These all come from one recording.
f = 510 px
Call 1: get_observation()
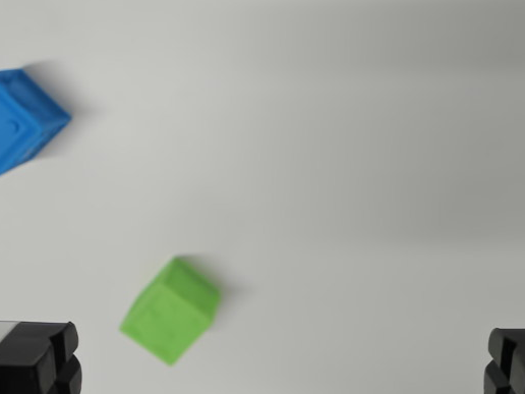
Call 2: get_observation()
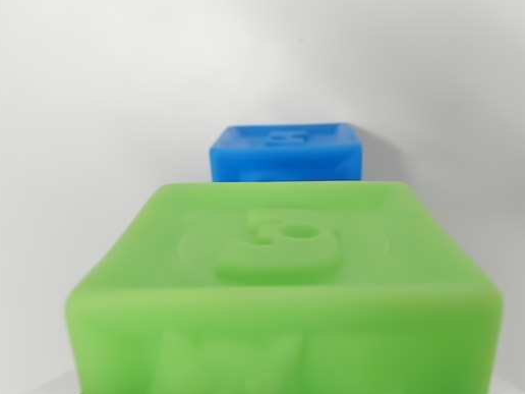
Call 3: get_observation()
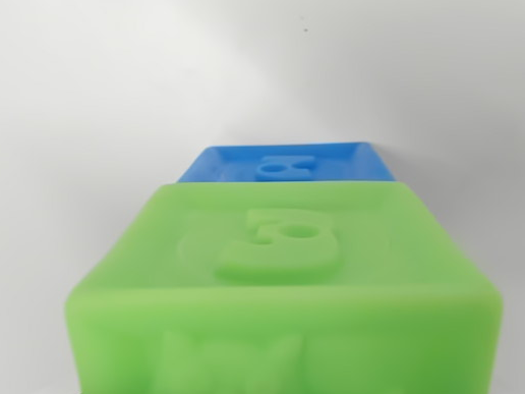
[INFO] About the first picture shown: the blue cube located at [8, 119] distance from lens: 38.5 cm.
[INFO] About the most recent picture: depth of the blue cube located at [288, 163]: 14.7 cm.
